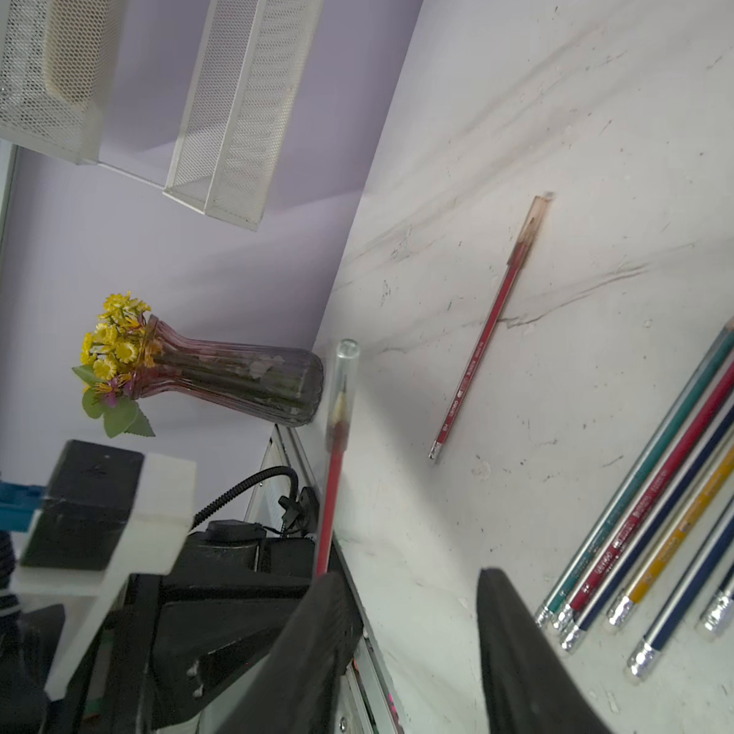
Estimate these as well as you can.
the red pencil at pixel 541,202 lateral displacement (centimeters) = 9.1 right
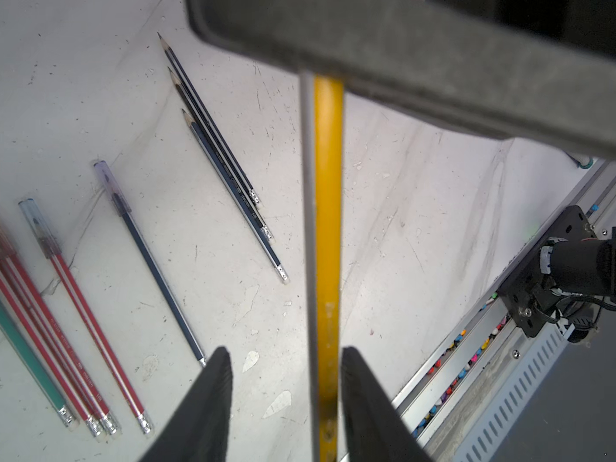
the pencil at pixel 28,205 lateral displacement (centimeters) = 20.7 left
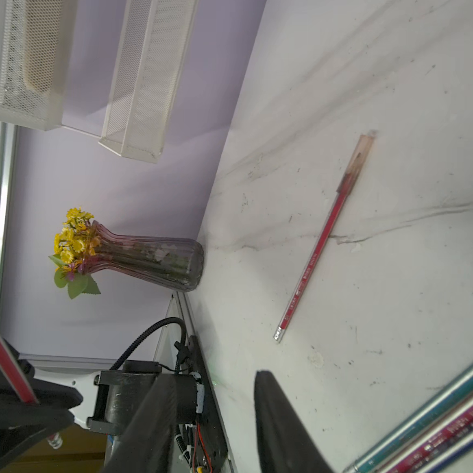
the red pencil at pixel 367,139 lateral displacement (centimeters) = 12.5 right
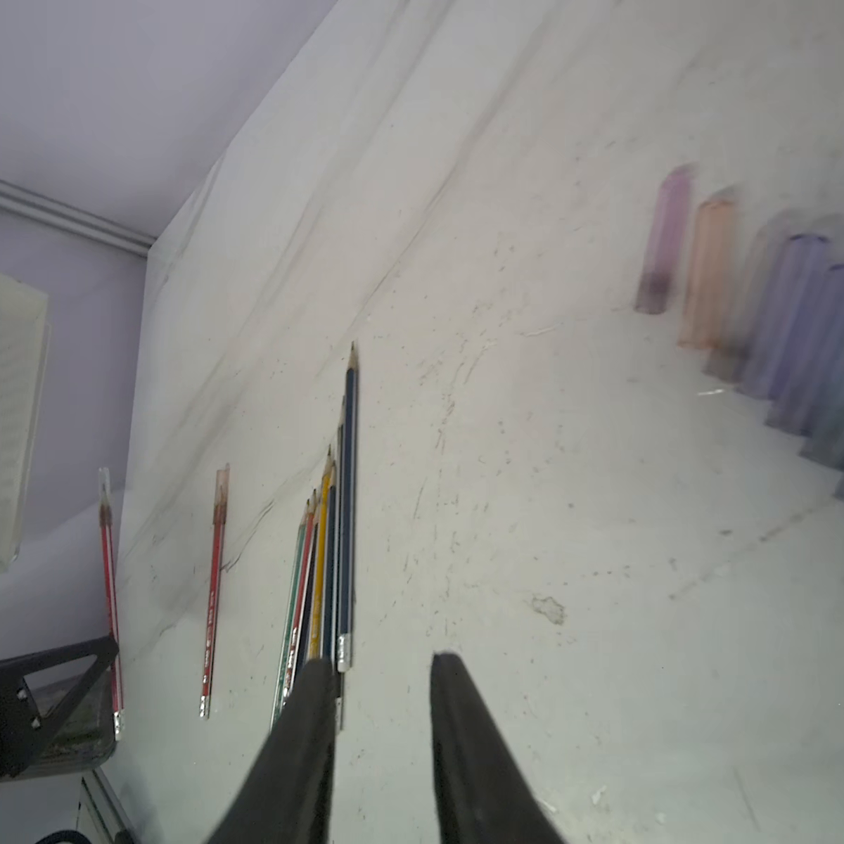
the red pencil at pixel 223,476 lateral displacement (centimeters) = 14.6 left
